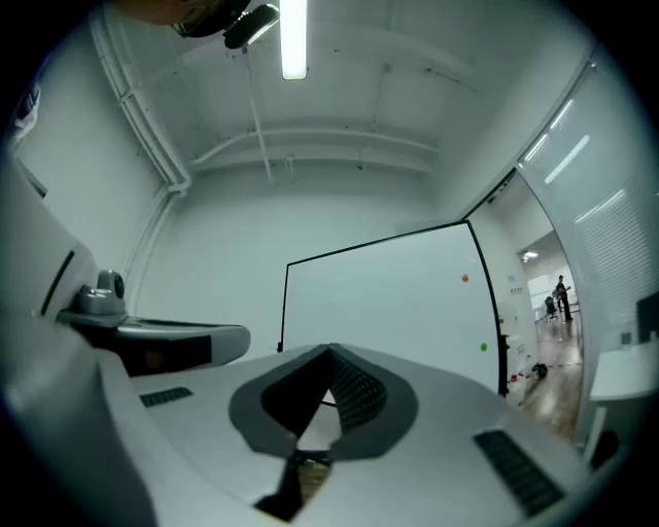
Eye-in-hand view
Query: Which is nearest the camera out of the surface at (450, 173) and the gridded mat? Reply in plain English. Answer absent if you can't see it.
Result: absent
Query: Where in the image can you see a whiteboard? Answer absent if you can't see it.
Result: (381, 309)
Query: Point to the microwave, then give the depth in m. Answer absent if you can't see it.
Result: absent
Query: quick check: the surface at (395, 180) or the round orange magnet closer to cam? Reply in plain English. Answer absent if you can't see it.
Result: The round orange magnet, it seems.
